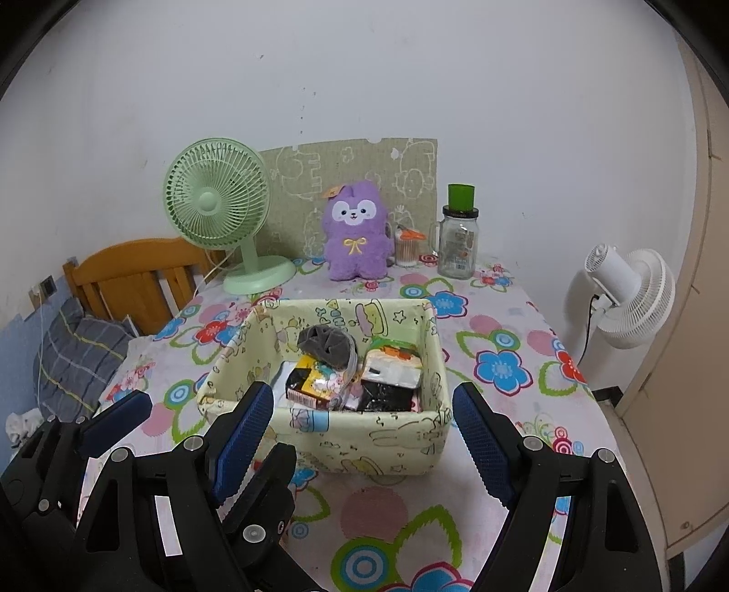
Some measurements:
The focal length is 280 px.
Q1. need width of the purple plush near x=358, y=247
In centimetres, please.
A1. About 12.5 centimetres

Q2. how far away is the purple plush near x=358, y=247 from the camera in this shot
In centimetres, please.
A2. About 53.4 centimetres

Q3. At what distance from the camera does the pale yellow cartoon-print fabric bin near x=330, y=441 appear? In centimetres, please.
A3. About 19.0 centimetres

